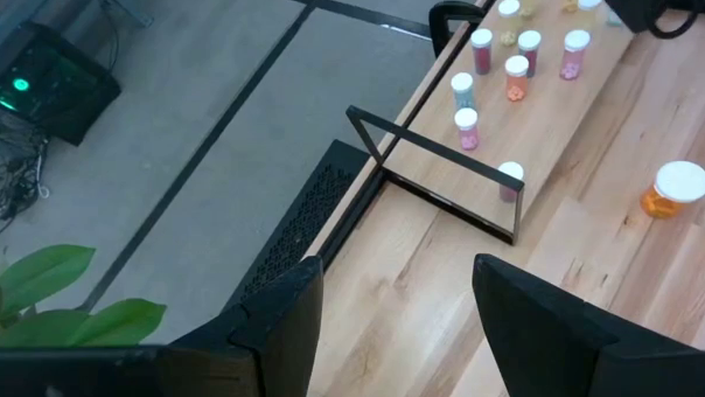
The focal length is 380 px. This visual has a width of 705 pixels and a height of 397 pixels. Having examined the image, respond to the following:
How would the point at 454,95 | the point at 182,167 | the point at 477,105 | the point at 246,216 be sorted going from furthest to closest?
the point at 182,167, the point at 246,216, the point at 477,105, the point at 454,95

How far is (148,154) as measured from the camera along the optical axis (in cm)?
208.2

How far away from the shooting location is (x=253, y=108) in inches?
76.65

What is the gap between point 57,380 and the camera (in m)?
0.037

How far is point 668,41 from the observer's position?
0.510 meters

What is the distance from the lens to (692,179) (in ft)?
1.239

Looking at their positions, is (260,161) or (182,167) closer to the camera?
(260,161)

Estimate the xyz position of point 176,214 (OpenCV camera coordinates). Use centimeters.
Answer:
(-84.6, 7.7, 183.9)

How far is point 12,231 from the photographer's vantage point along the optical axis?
2.223 m

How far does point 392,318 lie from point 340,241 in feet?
0.434

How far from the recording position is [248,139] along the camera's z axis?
1874 mm

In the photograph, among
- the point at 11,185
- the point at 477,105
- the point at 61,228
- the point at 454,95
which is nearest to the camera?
the point at 454,95

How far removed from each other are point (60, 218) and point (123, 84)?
906 millimetres

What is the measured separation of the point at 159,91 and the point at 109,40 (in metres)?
0.813

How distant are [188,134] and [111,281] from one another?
81.8 centimetres

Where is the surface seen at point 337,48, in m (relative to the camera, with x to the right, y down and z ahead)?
(-0.072, -0.748, 1.905)

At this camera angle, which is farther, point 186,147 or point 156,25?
point 156,25

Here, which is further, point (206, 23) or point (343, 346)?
point (206, 23)

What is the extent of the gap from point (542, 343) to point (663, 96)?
1.900 feet

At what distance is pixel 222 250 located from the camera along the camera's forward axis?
1667 mm

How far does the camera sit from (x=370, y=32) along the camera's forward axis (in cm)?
187.0

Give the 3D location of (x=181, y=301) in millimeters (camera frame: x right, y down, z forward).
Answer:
(-738, 446, 1634)

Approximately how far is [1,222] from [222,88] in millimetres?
1573
